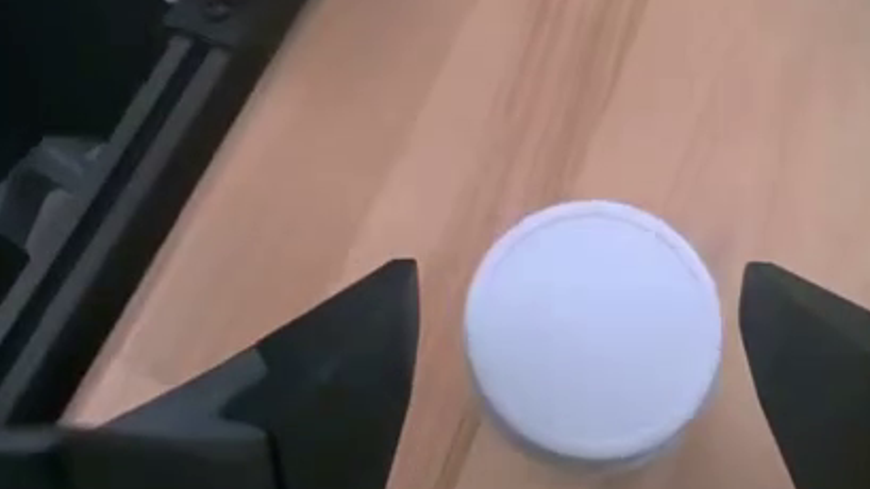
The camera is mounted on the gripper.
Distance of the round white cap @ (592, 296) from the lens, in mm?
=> 94mm
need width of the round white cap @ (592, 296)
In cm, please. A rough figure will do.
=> 3cm
